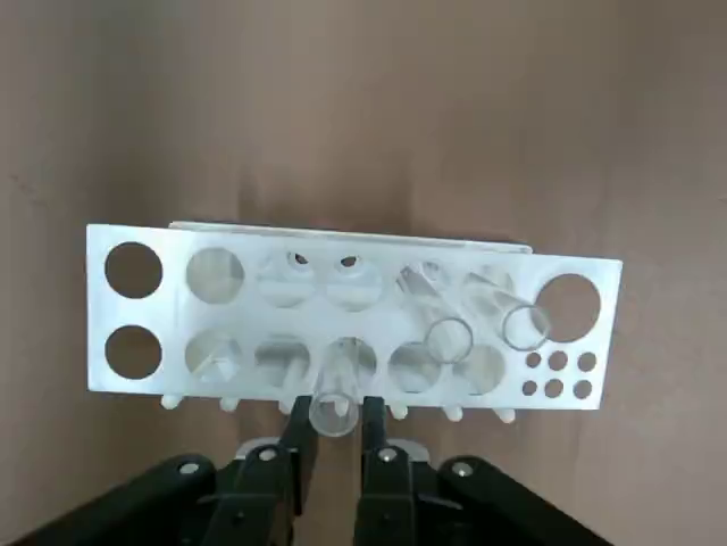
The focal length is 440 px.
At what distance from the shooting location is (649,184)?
28.0 centimetres

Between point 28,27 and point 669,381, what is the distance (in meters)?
0.45

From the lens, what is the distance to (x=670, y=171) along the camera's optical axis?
0.917 ft

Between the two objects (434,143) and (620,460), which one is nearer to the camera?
(434,143)

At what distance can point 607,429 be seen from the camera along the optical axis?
303 millimetres

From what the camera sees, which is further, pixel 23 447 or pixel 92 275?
pixel 23 447

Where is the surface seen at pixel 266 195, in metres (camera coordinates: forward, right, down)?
(0.265, -0.060, -0.051)

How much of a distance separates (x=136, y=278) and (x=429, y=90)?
0.690 ft

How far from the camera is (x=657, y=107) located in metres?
0.27

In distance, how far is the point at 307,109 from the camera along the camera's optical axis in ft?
0.85

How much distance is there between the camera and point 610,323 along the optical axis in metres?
0.19

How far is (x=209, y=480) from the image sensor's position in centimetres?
10.6

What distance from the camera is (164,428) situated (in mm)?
281

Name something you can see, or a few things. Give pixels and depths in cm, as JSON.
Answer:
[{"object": "two-row rack", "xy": [341, 314], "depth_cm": 18.0}]

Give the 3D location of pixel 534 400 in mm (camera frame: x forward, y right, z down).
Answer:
(188, 72, 52)

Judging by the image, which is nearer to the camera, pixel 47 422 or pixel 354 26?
pixel 354 26

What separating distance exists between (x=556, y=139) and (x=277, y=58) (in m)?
0.17

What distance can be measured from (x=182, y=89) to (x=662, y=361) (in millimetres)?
353
